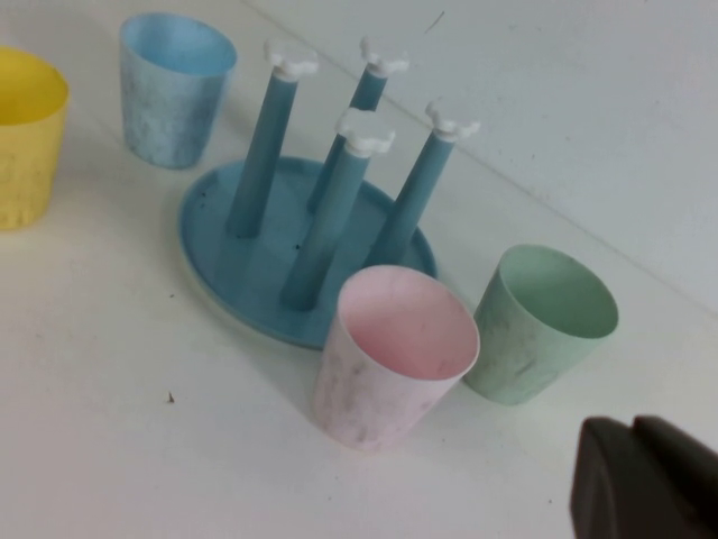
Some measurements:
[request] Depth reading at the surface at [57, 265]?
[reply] 16.0 in
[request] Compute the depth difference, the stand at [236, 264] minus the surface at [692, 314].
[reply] -6.0 in
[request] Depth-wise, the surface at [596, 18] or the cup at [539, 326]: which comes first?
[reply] the cup at [539, 326]
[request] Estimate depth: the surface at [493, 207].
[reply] 24.3 in
